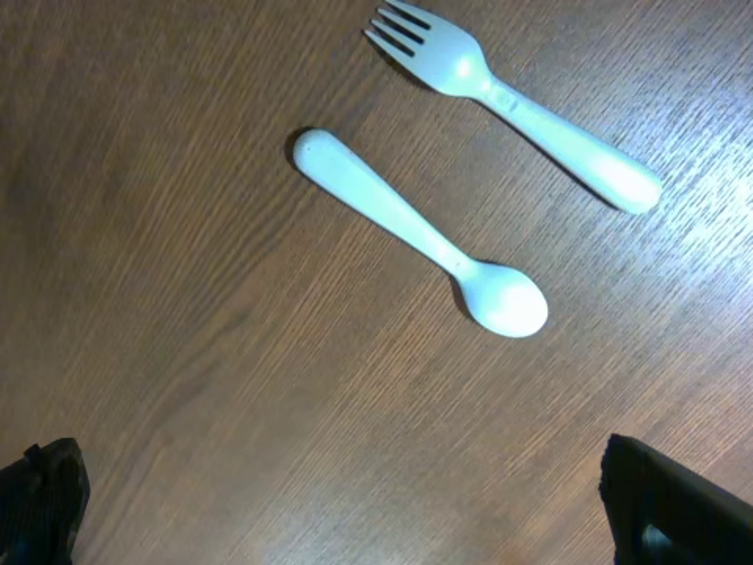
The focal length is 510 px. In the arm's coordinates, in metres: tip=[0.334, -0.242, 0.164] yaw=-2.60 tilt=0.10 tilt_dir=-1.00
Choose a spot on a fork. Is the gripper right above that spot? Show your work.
Fork: at (438, 52)
Where the gripper would land: (334, 238)
Gap right in the picture ~ 0.044 m
Gap up in the picture ~ 0.085 m
Picture right, in the arm's axes = (cos(yaw), sin(yaw)) = (cos(-2.60), sin(-2.60)) = (-0.857, -0.516)
Picture up, in the arm's axes = (-sin(yaw), cos(yaw)) = (0.516, -0.857)
Move = gap right * picture right + gap up * picture up = 0.044 * (-0.857, -0.516) + 0.085 * (0.516, -0.857) = (0.006, -0.096) m
Target = tip + move = (0.334, -0.242) + (0.006, -0.096) = (0.340, -0.338) m
Distance to move = sqrt(0.006**2 + (-0.096)**2) = 0.096 m
Lined up (within 0.02 m)? 0.096 >= 0.02, so no
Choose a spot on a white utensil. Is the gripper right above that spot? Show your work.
White utensil: at (504, 298)
Where the gripper would land: (334, 238)
Gap right in the picture ~ 0.087 m
Gap up in the picture ~ -0.029 m
Picture right, in the arm's axes = (cos(yaw), sin(yaw)) = (cos(-2.60), sin(-2.60)) = (-0.857, -0.516)
Picture up, in the arm's axes = (-sin(yaw), cos(yaw)) = (0.516, -0.857)
Move = gap right * picture right + gap up * picture up = 0.087 * (-0.857, -0.516) + (-0.029) * (0.516, -0.857) = (-0.090, -0.020) m
Target = tip + move = (0.334, -0.242) + (-0.090, -0.020) = (0.244, -0.262) m
Distance to move = sqrt((-0.090)**2 + (-0.020)**2) = 0.092 m
Lined up (within 0.02 m)? 0.092 >= 0.02, so no
